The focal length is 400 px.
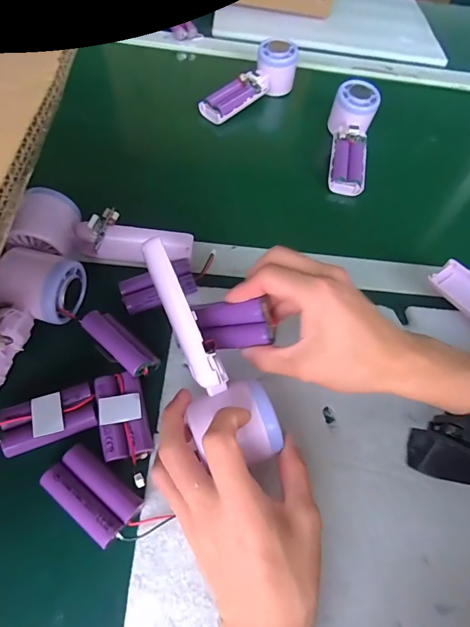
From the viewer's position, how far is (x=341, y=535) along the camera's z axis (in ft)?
0.929

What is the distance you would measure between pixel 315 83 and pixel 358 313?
699 mm

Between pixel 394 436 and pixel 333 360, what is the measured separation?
0.380ft

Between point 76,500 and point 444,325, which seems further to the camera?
point 444,325

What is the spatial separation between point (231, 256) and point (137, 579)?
11.20 inches

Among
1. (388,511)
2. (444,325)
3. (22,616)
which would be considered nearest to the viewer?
(22,616)

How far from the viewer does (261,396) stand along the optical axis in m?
0.264

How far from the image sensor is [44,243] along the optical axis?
0.357 meters

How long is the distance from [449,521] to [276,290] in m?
0.218

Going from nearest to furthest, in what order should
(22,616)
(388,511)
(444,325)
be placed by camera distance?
(22,616) < (388,511) < (444,325)

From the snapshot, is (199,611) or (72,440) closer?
(199,611)

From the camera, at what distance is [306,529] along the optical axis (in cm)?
23.3

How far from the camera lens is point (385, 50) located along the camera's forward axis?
27.43 inches

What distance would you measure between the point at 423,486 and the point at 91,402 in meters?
0.263

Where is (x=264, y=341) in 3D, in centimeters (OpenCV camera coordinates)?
(2.1, 1.9, 28.3)

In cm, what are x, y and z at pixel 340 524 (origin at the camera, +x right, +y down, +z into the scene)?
(7.6, 15.1, 28.7)

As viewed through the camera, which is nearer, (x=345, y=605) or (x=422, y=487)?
(x=345, y=605)

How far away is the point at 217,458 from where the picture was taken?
219 mm

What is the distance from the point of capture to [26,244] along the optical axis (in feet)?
1.149

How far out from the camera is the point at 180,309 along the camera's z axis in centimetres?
26.2

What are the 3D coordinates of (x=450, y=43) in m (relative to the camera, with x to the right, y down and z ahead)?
(0.518, -0.648, 0.962)

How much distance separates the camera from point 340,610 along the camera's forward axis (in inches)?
10.18

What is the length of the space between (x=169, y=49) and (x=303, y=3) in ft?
0.820
